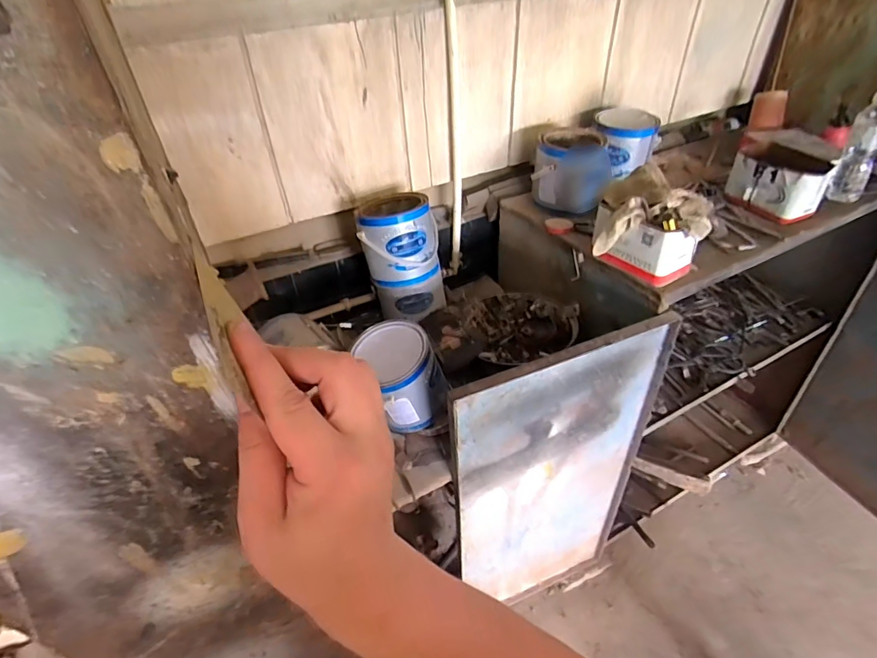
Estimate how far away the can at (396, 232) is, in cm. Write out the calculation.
Edge pixels: (397, 193), (397, 282)
Actual span ~ 19.3 cm
Apparent span = 282 - 193 = 89 px
Focal length ~ 470 px
Distance = focal length * actual span / apparent span = 470 * 19.3 / 89 = 101.9 cm
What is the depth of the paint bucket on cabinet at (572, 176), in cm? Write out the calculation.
Edge pixels: (573, 128), (573, 215)
Actual span ~ 20.9 cm
Apparent span = 215 - 128 = 87 px
Distance = focal length * actual span / apparent span = 470 * 20.9 / 87 = 112.9 cm
